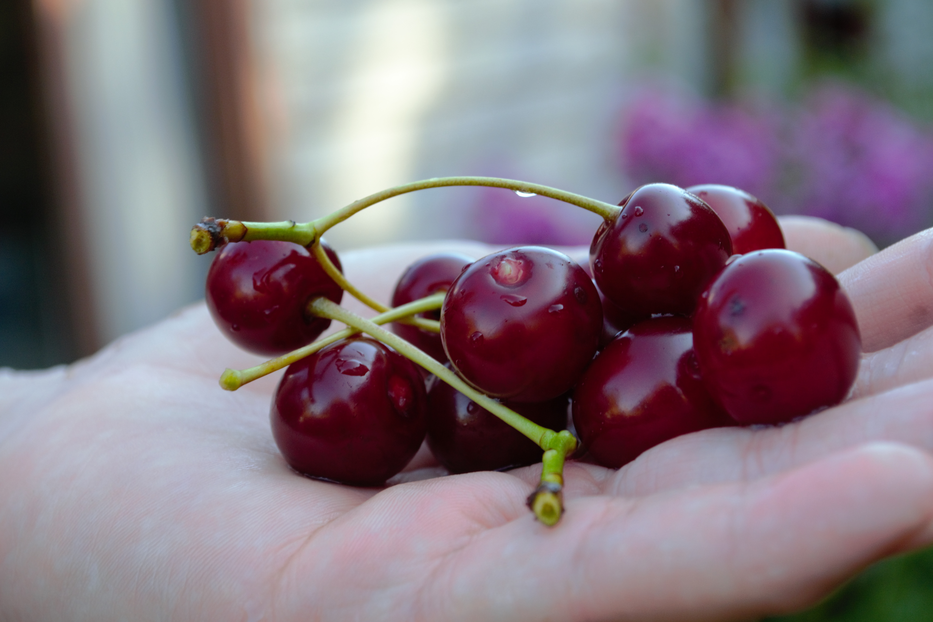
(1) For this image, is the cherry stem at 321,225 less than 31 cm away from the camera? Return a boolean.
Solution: true
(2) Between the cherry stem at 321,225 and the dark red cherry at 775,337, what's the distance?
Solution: about 6.2 cm
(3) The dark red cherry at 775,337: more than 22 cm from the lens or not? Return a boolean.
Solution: false
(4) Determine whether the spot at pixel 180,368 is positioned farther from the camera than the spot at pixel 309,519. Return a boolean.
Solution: true
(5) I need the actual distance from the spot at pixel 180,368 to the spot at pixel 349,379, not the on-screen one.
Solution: about 5.5 cm
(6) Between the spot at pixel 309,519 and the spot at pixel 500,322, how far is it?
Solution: about 3.3 cm
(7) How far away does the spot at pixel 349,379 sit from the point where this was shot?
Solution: about 16.6 cm
